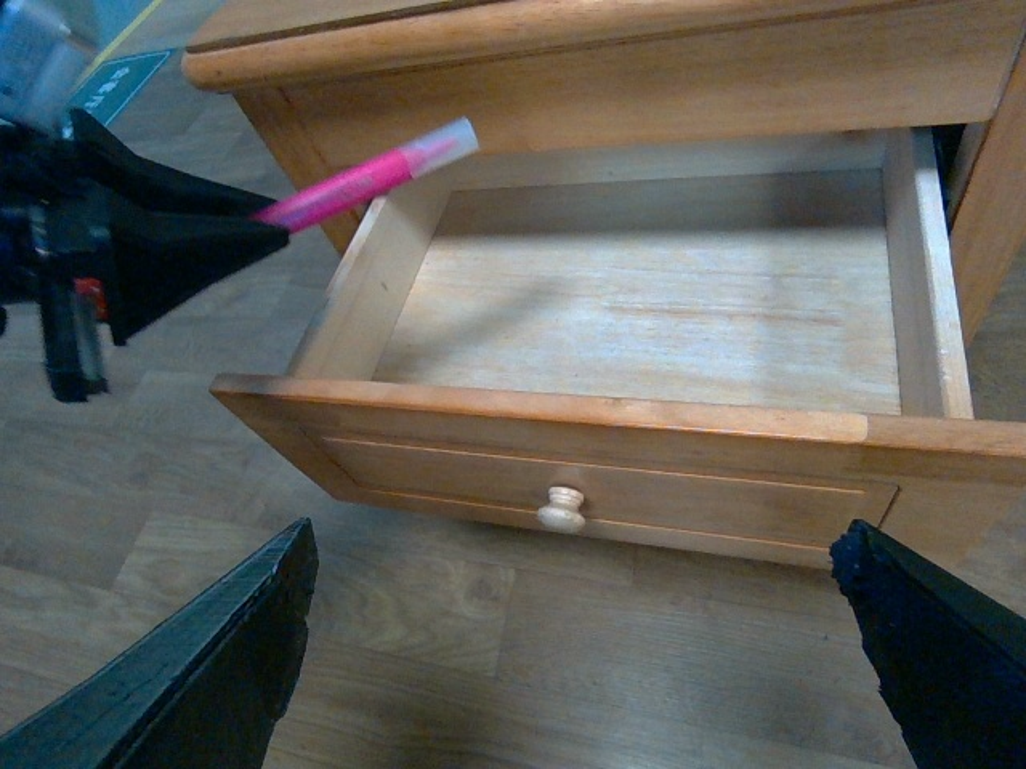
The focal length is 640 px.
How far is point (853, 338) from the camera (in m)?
0.364
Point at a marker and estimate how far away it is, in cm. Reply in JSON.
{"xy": [369, 177], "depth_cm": 29.2}
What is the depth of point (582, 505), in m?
0.343
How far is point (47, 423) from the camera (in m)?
1.014
